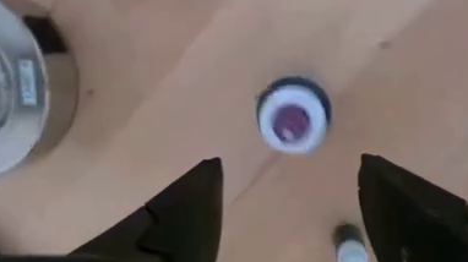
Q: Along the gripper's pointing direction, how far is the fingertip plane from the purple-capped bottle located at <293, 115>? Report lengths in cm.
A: Approximately 13.2 cm.
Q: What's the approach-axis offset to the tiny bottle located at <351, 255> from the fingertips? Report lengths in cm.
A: 9.7 cm along the approach axis.
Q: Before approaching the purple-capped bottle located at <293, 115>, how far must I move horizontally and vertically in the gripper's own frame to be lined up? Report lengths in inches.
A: Go 0.6 in to the right and 1.6 in down.
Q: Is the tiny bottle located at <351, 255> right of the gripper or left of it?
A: Easy: right.
